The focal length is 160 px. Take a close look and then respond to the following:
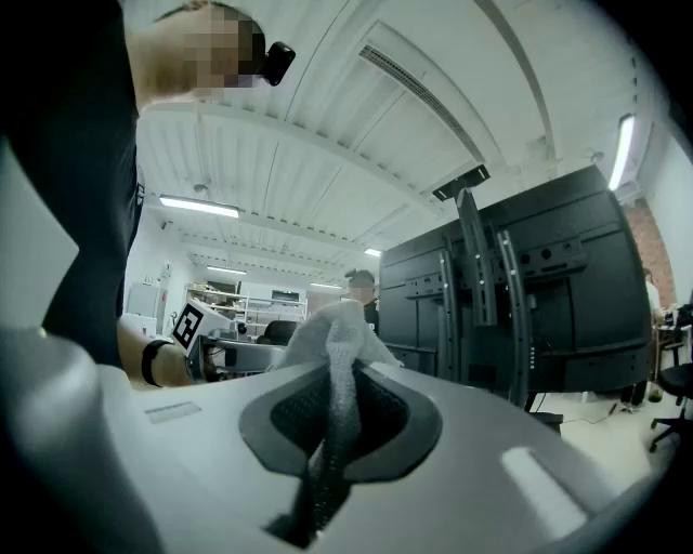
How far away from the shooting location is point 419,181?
1.784 meters

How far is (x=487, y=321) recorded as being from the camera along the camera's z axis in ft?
1.335

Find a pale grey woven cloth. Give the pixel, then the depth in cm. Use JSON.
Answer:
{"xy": [334, 335], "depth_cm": 10.1}

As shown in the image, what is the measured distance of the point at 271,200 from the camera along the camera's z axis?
2225 mm

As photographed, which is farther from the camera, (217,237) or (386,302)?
(217,237)

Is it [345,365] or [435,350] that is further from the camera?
[435,350]

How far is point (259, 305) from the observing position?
484.9 centimetres

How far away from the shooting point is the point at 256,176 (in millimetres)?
1761

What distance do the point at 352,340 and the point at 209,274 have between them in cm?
610.2

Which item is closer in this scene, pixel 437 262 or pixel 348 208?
pixel 437 262

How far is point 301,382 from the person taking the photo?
72 millimetres

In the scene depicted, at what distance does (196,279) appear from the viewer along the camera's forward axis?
4.096 m

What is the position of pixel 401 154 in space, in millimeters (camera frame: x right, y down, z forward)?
(570, -1310, 1453)

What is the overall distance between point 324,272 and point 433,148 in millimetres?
4507

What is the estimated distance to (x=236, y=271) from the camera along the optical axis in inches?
166.07

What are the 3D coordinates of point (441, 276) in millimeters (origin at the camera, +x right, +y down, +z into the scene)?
(367, -2, 589)

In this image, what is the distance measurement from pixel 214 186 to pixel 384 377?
2940 millimetres

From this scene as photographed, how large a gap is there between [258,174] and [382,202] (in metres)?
1.748
